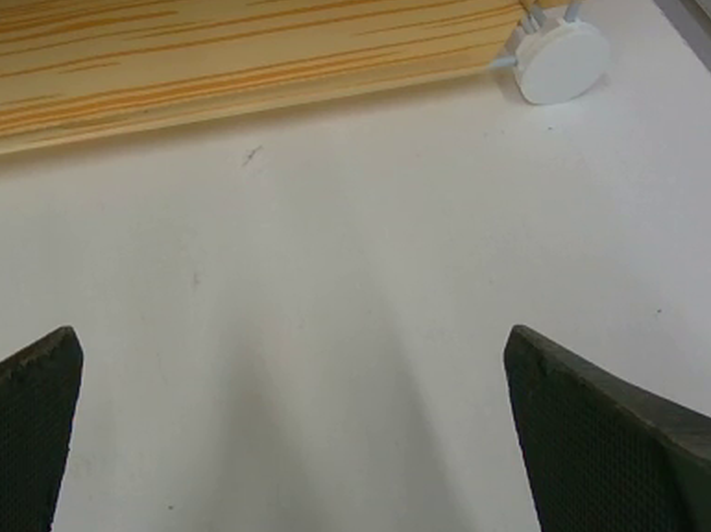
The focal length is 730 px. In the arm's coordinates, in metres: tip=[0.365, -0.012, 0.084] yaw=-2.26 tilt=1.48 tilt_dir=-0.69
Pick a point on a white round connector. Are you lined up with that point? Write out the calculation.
White round connector: at (562, 60)
Going straight down, the gripper lands at: (293, 464)
Error right in the picture ≈ 0.101 m
Error up in the picture ≈ 0.143 m
Picture right, in the arm's axes = (cos(yaw), sin(yaw)) = (cos(-2.26), sin(-2.26)) = (-0.636, -0.772)
Picture up, in the arm's axes = (-sin(yaw), cos(yaw)) = (0.772, -0.636)
Move = error right × picture right + error up × picture up = 0.101 × (-0.636, -0.772) + 0.143 × (0.772, -0.636) = (0.046, -0.169) m
New position = tip + move = (0.365, -0.012) + (0.046, -0.169) = (0.411, -0.181) m
Distance to move = √(0.046² + (-0.169)²) = 0.175 m
Lined up (within 0.02 m)? 0.175 ≥ 0.02, so no
